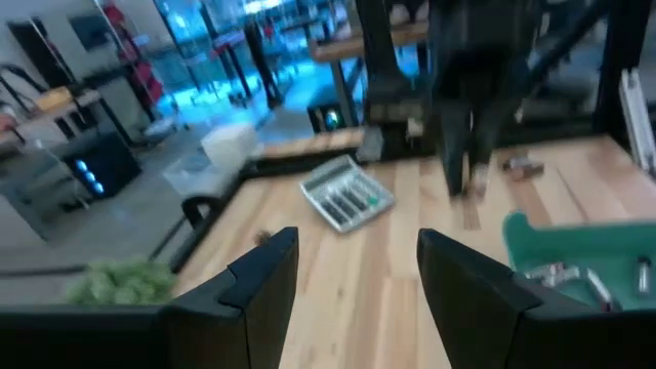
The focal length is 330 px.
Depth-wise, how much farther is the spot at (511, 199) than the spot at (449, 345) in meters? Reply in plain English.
Subtracting the depth of the spot at (449, 345) from that of the spot at (511, 199) gives 0.424 meters.
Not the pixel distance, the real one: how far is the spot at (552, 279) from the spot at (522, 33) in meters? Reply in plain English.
The Euclidean distance from the spot at (552, 279) to the spot at (522, 33) measures 0.275 meters.
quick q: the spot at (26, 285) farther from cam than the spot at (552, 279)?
Yes.
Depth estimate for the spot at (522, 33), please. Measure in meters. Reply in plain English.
The spot at (522, 33) lies at roughly 0.230 meters from the camera.
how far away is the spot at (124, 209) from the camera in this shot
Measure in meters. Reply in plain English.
The spot at (124, 209) is at a depth of 3.073 meters.
